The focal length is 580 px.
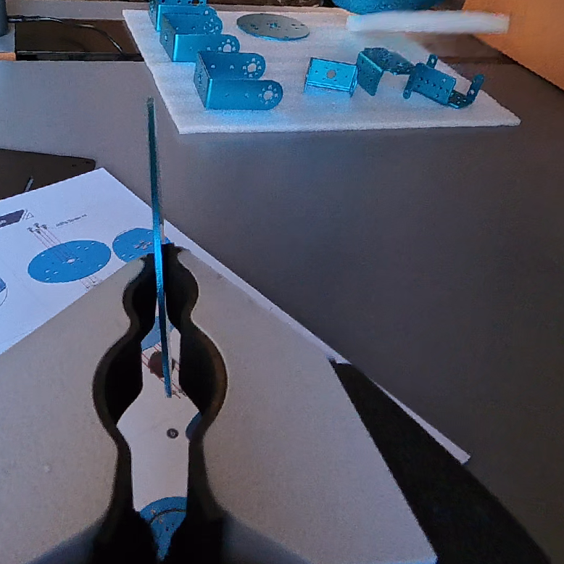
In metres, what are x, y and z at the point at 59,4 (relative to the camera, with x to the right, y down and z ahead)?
(-0.253, -0.311, 0.635)

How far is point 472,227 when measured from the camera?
42.9 cm

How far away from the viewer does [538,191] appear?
0.488 meters

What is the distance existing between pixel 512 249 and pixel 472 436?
0.171 m

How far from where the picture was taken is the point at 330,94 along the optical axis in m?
0.553

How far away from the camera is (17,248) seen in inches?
12.37

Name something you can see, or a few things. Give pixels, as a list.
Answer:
- blue plate (154,218)

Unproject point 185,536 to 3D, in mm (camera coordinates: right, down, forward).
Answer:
(-37, 96, 212)

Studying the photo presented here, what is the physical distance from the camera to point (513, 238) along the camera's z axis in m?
0.429

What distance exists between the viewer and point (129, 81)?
513 millimetres

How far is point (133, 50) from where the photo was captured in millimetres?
573

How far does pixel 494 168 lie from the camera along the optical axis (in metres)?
0.504
